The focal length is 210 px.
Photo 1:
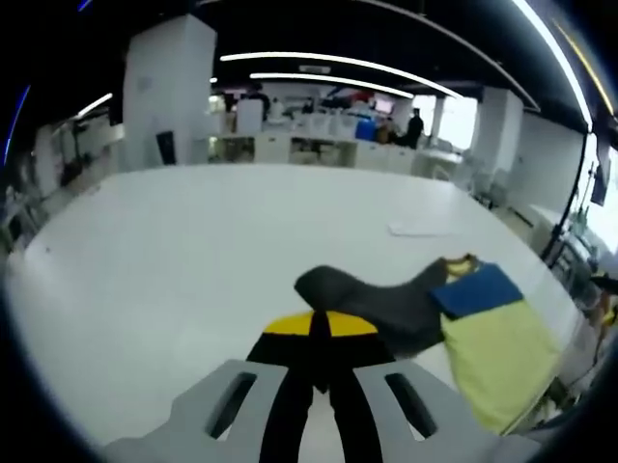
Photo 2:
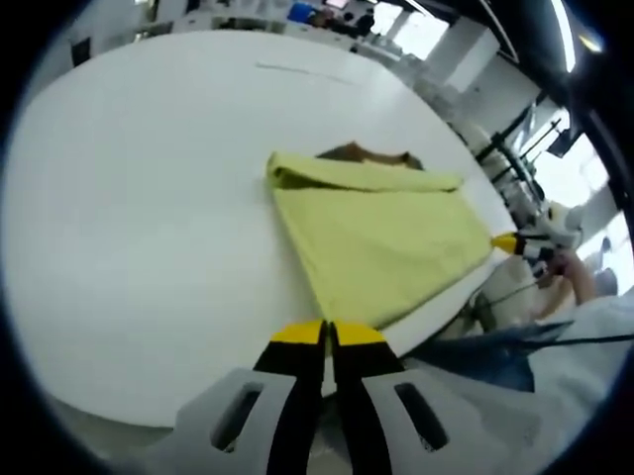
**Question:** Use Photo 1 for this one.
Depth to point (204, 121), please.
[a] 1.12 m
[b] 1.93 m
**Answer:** b

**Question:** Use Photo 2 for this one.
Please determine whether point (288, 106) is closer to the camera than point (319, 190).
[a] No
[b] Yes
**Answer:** a

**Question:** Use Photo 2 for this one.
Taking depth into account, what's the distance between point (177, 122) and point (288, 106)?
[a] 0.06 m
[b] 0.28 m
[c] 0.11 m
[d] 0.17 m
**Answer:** d

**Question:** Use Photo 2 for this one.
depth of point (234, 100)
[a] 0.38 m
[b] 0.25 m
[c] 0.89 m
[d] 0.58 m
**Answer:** b

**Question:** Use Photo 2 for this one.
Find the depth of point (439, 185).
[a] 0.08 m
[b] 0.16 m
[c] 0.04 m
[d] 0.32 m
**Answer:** d

